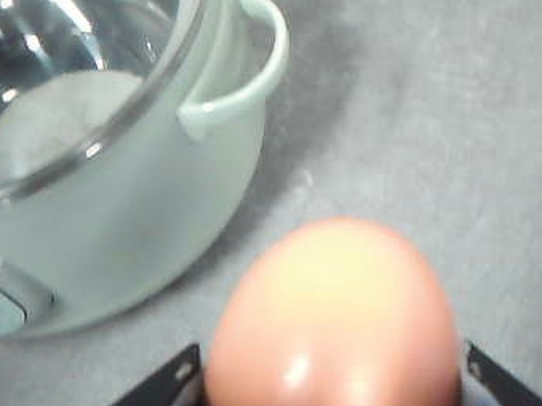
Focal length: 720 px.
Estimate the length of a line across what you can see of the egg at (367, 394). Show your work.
Actual span ~ 4.0 cm
Endpoints: (205, 394), (458, 394)
Span in pixels = 458 - 205 = 253 px
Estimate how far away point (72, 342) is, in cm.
39.2
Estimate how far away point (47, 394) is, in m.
0.380
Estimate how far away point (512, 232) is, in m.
0.392
